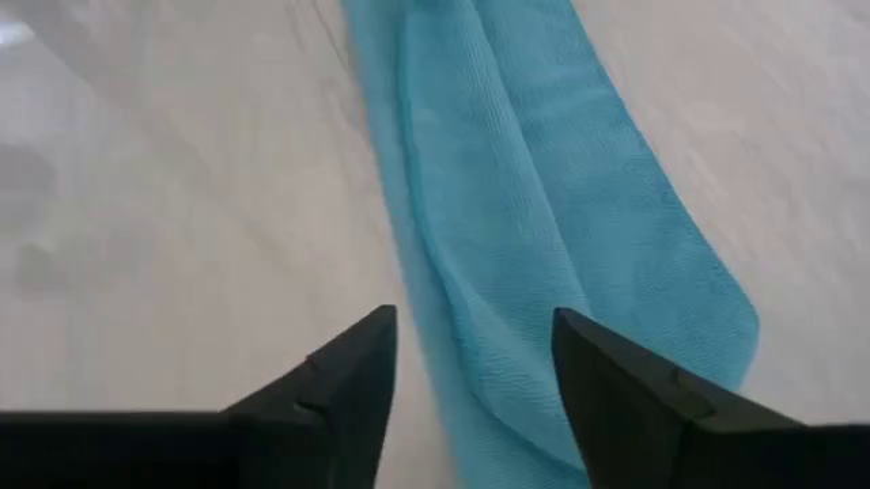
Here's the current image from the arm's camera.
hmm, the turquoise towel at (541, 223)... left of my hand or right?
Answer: Right, that's it.
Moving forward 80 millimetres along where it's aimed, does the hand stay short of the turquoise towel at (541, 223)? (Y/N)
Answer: Y
